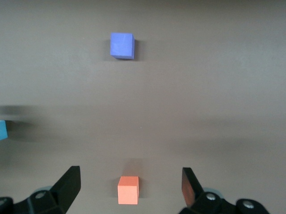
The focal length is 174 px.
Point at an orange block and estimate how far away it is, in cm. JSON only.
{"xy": [128, 190], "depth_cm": 53.7}
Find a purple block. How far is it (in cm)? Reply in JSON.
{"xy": [122, 45], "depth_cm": 46.9}
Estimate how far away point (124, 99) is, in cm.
55.1
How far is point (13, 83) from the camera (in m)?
0.560
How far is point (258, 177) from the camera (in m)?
0.566
